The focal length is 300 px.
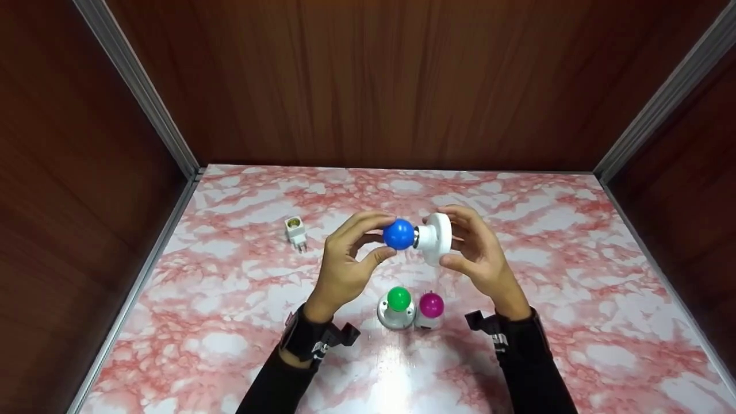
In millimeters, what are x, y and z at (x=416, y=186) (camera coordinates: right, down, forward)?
(148, -62, 822)

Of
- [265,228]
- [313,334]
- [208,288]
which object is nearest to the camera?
[313,334]

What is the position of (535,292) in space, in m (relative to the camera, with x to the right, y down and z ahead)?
(0.363, 0.174, 0.633)

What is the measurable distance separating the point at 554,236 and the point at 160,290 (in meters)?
0.90

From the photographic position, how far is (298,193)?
806mm

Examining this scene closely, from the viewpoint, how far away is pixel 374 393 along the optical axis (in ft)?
1.71

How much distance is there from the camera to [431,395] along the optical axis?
1.697 ft

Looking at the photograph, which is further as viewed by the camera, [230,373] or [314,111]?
[314,111]

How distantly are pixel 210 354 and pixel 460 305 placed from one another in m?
0.49

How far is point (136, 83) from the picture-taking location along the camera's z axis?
667 millimetres

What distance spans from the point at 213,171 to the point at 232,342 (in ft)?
1.62

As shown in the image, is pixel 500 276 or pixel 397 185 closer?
pixel 500 276

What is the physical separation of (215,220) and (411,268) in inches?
19.40

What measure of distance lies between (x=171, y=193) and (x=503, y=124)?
910mm

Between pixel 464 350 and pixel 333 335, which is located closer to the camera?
pixel 333 335

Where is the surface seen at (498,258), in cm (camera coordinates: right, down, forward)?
(18.2, 6.5, 40.4)

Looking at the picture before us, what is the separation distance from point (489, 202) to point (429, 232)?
1.471 feet

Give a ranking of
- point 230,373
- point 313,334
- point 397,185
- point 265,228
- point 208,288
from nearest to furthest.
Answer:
point 313,334 < point 230,373 < point 208,288 < point 265,228 < point 397,185

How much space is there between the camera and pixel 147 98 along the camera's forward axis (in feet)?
2.29

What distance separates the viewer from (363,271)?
395 mm

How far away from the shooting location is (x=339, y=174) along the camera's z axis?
2.802ft

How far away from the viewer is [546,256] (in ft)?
2.25

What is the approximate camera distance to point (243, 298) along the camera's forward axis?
2.052 feet
